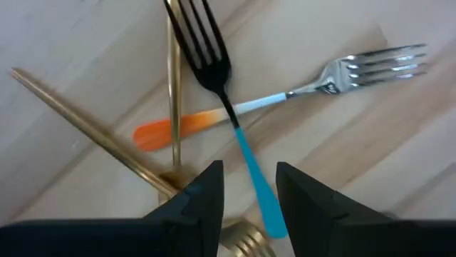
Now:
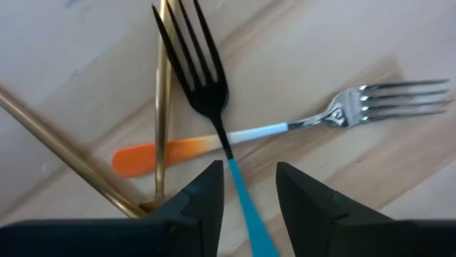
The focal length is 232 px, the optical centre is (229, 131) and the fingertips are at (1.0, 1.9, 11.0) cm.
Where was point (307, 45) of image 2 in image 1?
[299, 20]
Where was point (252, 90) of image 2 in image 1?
[252, 64]
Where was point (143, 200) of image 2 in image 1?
[164, 171]
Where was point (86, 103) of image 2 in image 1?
[107, 86]
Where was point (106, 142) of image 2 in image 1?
[126, 120]
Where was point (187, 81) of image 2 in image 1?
[194, 61]
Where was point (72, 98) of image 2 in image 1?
[94, 82]
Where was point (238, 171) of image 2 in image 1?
[244, 139]
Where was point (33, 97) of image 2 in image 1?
[60, 84]
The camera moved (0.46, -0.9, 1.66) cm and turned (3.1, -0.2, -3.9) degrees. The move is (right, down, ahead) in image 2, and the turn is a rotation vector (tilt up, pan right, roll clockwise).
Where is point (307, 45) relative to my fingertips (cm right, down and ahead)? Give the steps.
Match in image 1: (299, 20)
Lens distortion: small
Corrected for the turn = (299, 20) rotated by (-3.1, 0.2, 3.9) degrees = (305, 40)
Shift in y = 40 - 45 = -5 px, too small to triangulate
Depth ≈ 11.8 cm
Right of the camera = (x - centre x) · depth / focal length = (307 - 229) · 11.8 / 232 = 4.0 cm
Down from the camera = (y - centre y) · depth / focal length = (45 - 131) · 11.8 / 232 = -4.4 cm
From the fingertips = (right, down, depth) - fingertips = (4.0, -4.4, 11.8) - (1.0, 1.9, 11.0) = (3.0, -6.3, 0.8) cm
Would closing now pinch that exact spot? no
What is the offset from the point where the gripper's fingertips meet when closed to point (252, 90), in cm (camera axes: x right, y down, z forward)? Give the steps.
Match in image 1: (252, 64)
Lens distortion: small
Corrected for the turn = (252, 64) rotated by (-3.1, 0.2, 3.9) degrees = (257, 79)
Shift in y = 79 - 90 = -11 px
Pixels from centre = 79 - 131 = -52 px
Depth = (focal length · move down - pixels from centre · move ahead) / shift = (232 · (-0.9) - (-52) · 1.66) / (-11) = (-208.8 - (-86.32)) / (-11) = -122.48 / (-11) = 11.1 cm
Right of the camera = (x - centre x) · depth / focal length = (252 - 229) · 11.1 / 232 = 1.1 cm
Down from the camera = (y - centre y) · depth / focal length = (90 - 131) · 11.1 / 232 = -2.0 cm
From the fingertips = (right, down, depth) - fingertips = (1.1, -2.0, 11.1) - (1.0, 1.9, 11.0) = (0.1, -3.9, 0.1) cm
Would closing now pinch that exact spot? no
